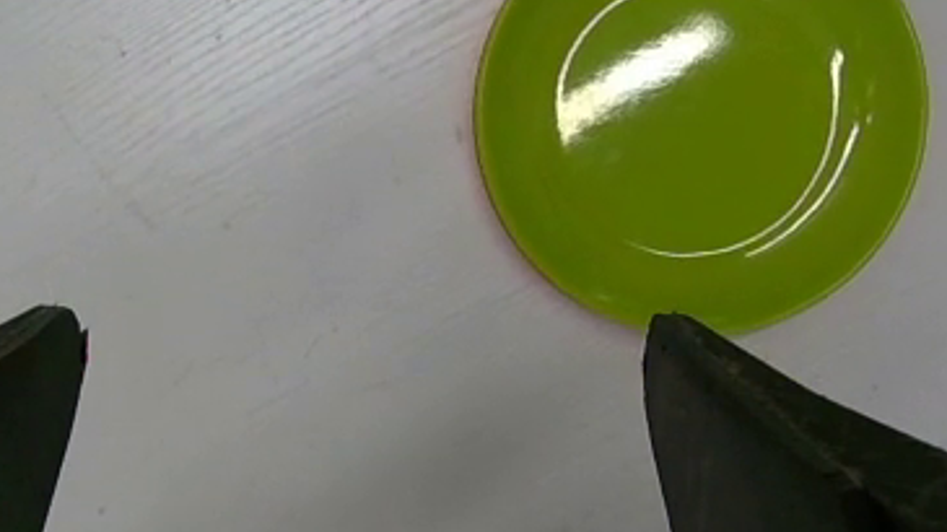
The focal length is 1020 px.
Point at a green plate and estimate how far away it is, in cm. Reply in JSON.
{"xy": [704, 79], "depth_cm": 35.7}
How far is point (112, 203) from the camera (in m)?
0.371
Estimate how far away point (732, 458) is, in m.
0.109
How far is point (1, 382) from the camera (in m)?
0.123
